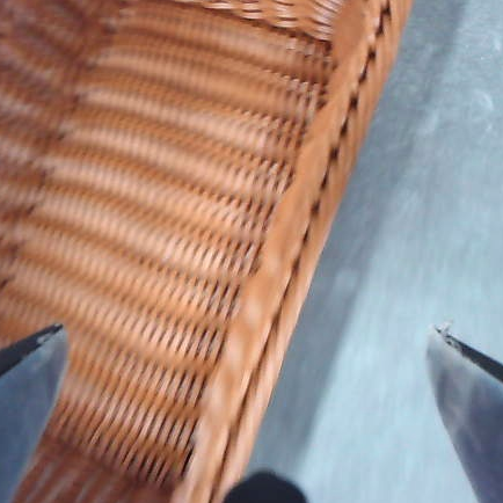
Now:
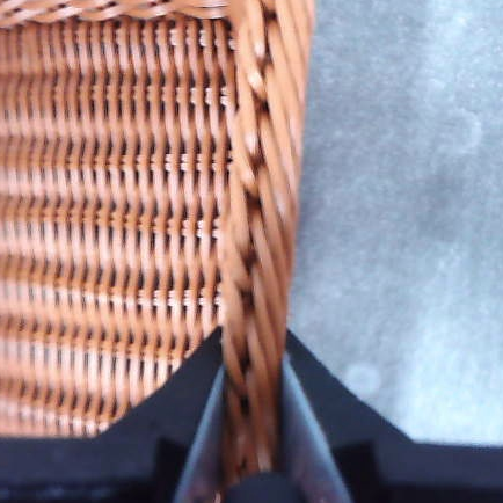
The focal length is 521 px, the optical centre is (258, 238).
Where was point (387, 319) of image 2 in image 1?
[367, 240]
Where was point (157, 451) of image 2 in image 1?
on the gripper
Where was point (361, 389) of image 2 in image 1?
[346, 288]
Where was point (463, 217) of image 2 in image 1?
[422, 175]
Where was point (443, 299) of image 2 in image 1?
[405, 228]
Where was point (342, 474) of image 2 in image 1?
on the gripper
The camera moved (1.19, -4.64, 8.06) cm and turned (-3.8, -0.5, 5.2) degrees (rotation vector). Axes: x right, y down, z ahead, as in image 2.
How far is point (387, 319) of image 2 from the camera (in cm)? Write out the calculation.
In image 1: (367, 240)
Lens distortion: small
Without the rotation = (367, 240) rotated by (3.8, 0.5, -5.2) degrees = (370, 195)
Disparity in y = 195 - 319 = -124 px
Pixels from centre = 195 - 238 = -43 px
Depth = (focal length * move down - pixels from centre * move ahead) / disparity = (521 * (-4.64) - (-43) * 8.06) / (-124) = (-2417.44 - (-346.58)) / (-124) = -2070.86 / (-124) = 16.7 cm
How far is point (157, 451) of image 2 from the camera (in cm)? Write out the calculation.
In image 1: it moves with the camera, so can't triangulate
Depth by eye ~ 6.2 cm
